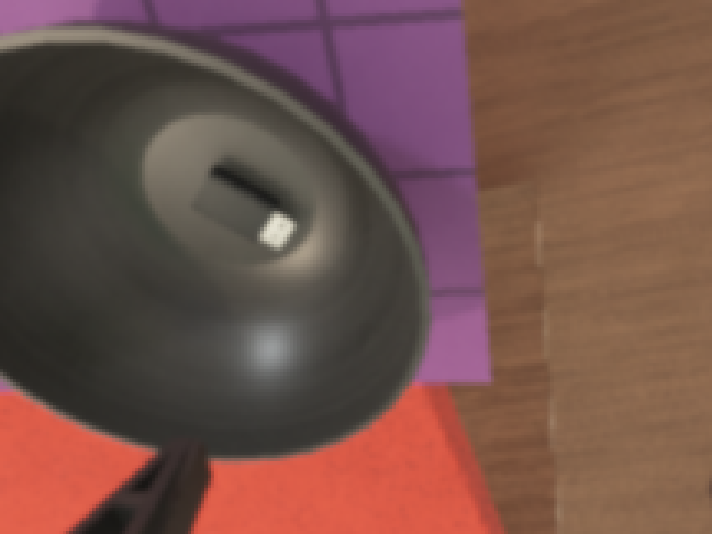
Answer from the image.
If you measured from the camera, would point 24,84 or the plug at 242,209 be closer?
point 24,84
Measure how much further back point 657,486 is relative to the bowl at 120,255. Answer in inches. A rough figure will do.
52
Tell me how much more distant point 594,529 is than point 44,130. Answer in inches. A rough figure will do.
59
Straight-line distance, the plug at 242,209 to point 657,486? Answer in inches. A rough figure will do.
65
